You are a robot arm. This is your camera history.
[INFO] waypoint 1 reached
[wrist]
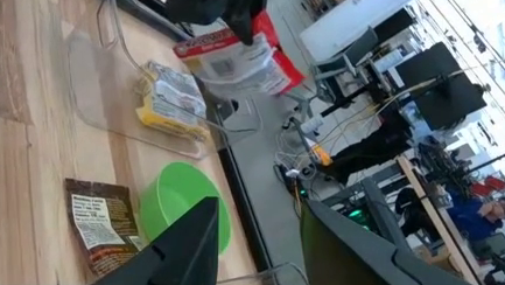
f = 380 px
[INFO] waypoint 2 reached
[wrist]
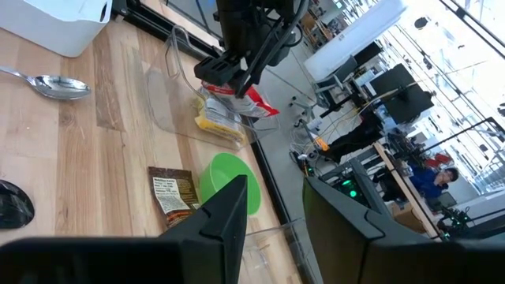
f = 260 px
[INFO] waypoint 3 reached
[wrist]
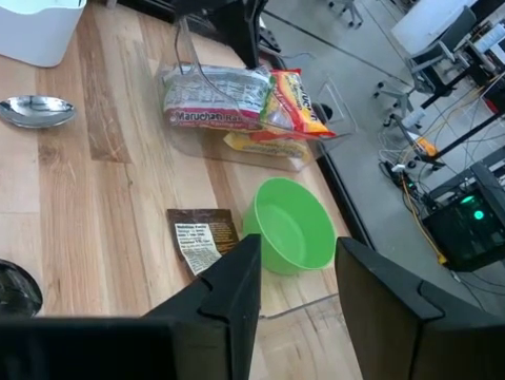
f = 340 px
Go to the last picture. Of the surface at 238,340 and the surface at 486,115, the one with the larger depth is the surface at 486,115.
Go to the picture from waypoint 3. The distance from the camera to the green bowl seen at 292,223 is 0.45m.
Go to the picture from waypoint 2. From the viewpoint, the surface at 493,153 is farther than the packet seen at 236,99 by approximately 2.73m.
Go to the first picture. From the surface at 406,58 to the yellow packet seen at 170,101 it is 3.28m.
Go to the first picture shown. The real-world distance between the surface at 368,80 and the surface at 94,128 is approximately 3.53m.
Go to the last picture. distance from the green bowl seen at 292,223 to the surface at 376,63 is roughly 4.61m
